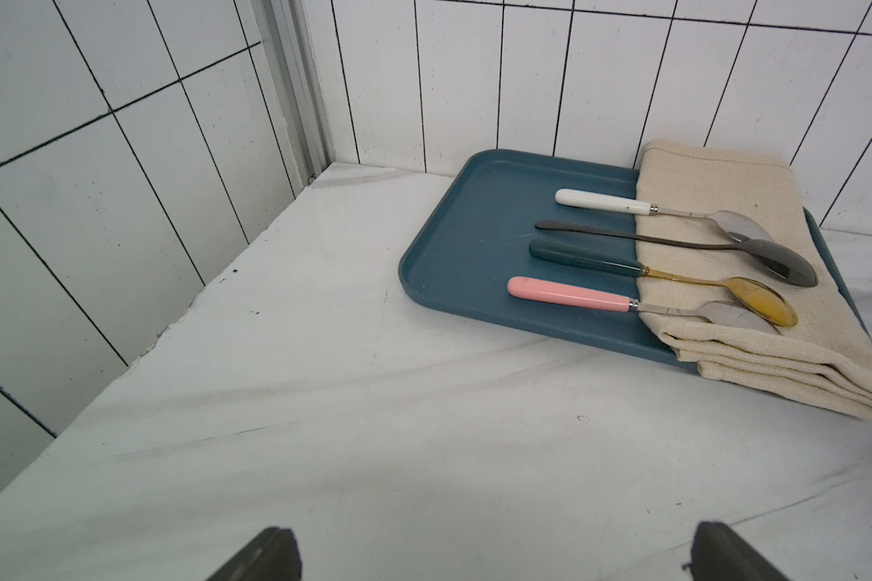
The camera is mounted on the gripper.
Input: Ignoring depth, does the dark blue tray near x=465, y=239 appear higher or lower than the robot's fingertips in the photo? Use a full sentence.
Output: In the photo, the dark blue tray near x=465, y=239 appears higher than the robot's fingertips.
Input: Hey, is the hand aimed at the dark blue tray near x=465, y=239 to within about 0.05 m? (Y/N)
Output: Y
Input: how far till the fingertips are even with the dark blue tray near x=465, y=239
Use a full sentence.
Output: Ignoring sideways offset, the dark blue tray near x=465, y=239 is ahead of the fingertips along the gripper's pointing direction by 0.260 m.
